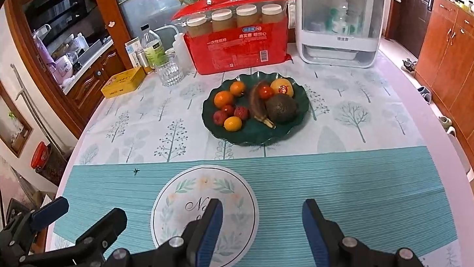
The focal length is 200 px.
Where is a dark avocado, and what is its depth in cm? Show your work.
Pixel: (282, 108)
Edges: (267, 112), (296, 103)
Size in the image = sqrt((296 - 267)^2 + (112 - 103)^2) = 30 px
Actual size: about 6.1 cm
Distance from the camera = focal length * actual size / size in the image = 200 * 6.1 / 30 = 40.7 cm
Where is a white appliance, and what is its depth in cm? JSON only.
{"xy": [340, 5], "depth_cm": 40.3}
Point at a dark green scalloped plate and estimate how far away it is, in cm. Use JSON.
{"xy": [254, 132], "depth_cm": 41.2}
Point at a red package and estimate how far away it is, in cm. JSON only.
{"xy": [258, 44], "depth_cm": 50.4}
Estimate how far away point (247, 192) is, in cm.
34.0
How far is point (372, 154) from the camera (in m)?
0.357
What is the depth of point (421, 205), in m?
0.279
